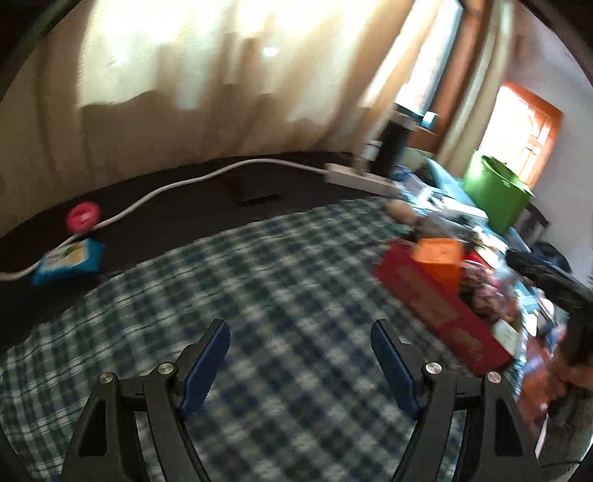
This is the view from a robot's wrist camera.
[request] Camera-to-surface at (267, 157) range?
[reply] Roughly 462 mm.
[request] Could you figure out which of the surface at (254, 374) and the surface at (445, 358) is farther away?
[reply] That's the surface at (445, 358).
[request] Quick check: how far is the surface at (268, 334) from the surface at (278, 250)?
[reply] 112 mm
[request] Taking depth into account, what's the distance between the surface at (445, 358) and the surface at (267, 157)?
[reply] That's roughly 491 mm.
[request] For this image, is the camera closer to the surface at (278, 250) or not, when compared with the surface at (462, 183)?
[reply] yep
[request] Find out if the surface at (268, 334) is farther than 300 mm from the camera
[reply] nope
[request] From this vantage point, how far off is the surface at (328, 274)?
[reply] Approximately 266 mm.
